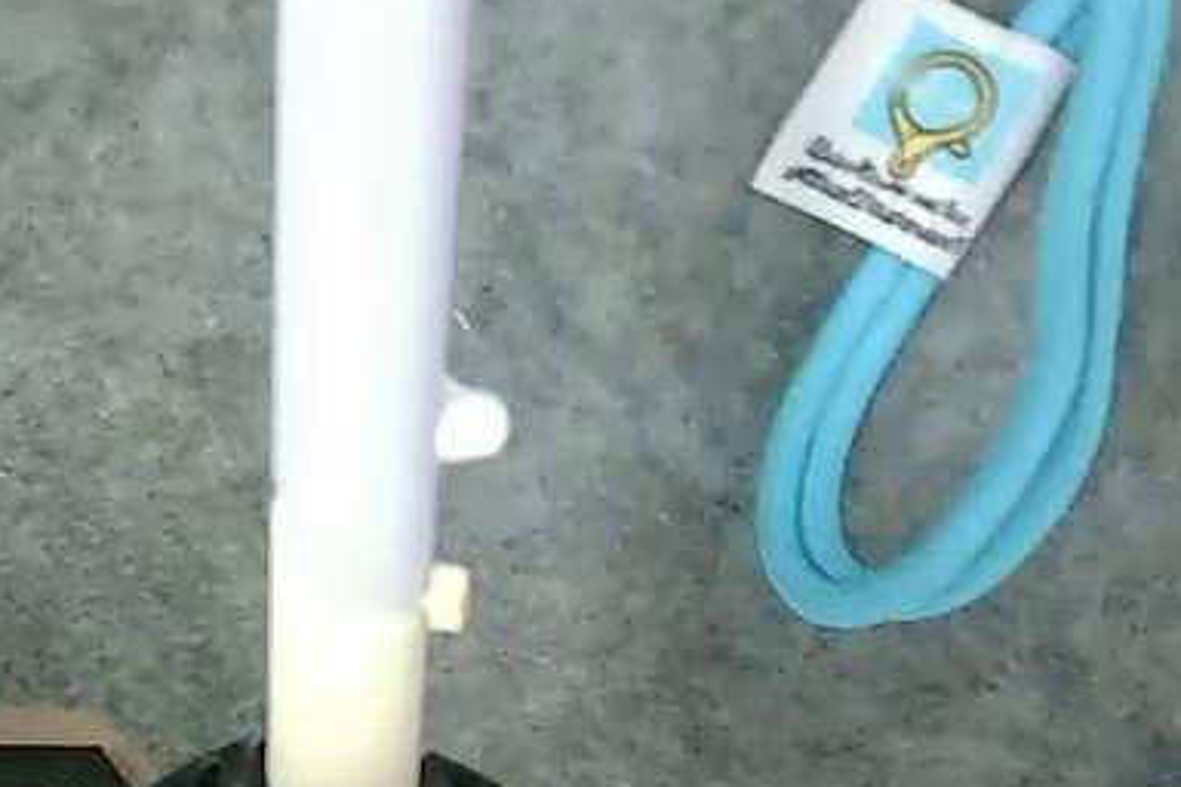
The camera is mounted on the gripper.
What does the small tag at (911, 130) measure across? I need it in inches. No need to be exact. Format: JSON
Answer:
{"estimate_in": 1}
